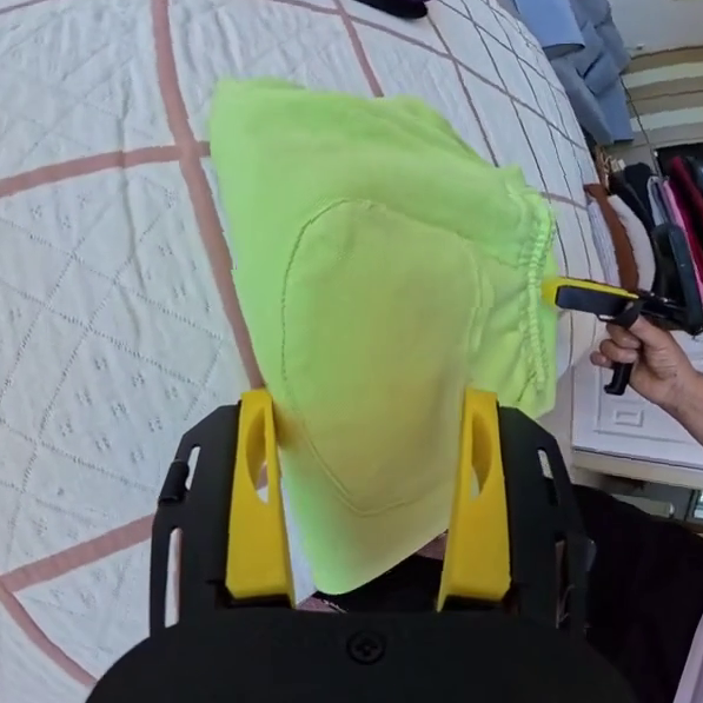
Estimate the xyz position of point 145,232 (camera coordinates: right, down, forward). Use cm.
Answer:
(-11.2, -6.8, 15.7)

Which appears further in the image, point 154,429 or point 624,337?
point 624,337

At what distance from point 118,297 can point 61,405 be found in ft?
0.20

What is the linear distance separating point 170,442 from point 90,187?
150 millimetres

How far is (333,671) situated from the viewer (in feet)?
0.12

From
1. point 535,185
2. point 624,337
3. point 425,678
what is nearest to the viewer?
point 425,678

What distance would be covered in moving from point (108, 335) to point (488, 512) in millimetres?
181

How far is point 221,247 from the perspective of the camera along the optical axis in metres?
0.18

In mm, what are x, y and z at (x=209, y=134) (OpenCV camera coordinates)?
(-89, -140, 177)

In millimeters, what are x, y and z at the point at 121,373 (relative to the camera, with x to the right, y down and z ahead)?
(-118, 8, 146)

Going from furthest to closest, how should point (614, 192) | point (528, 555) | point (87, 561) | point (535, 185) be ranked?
point (614, 192) → point (535, 185) → point (87, 561) → point (528, 555)

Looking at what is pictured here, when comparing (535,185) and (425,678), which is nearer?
(425,678)

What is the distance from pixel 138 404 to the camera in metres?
0.15

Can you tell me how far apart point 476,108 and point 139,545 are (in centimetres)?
58.6

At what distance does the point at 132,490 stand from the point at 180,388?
62 millimetres

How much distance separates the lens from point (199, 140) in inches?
6.88

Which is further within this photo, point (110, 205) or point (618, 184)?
point (618, 184)

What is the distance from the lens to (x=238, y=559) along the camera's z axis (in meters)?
0.06

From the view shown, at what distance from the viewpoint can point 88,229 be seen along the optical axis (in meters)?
0.14

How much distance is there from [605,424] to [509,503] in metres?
2.86

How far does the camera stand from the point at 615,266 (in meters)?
0.70

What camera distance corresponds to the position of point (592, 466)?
7.075 feet

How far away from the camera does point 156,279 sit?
160 mm
